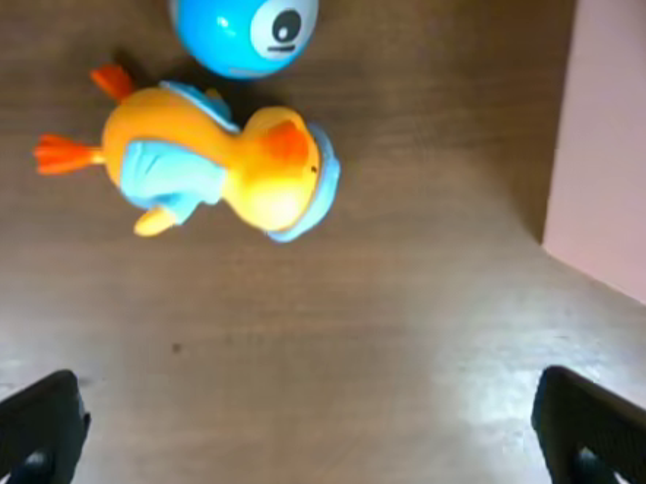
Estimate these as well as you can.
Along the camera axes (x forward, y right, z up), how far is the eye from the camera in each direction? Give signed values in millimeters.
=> (181, -11, 77)
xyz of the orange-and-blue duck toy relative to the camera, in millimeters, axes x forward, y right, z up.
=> (193, -43, 27)
